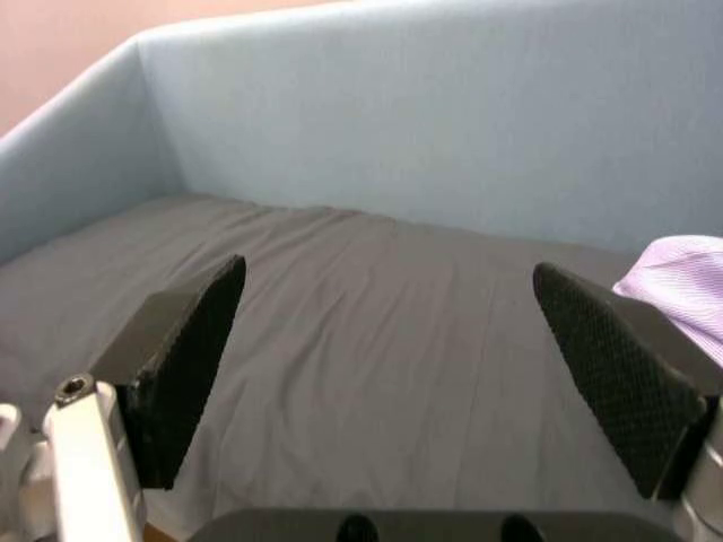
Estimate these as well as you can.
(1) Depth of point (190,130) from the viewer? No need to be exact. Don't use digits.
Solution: Ninety-four centimetres.
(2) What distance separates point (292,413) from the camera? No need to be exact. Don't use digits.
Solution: Forty centimetres.
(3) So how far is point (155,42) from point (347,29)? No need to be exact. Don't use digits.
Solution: Fifty-seven centimetres.
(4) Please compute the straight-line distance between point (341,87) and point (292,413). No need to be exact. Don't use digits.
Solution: Forty-nine centimetres.
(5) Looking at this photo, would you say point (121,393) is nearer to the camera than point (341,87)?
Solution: Yes.
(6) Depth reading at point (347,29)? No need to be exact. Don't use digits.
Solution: Sixty-six centimetres.
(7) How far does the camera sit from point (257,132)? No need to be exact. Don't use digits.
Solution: Eighty-three centimetres.
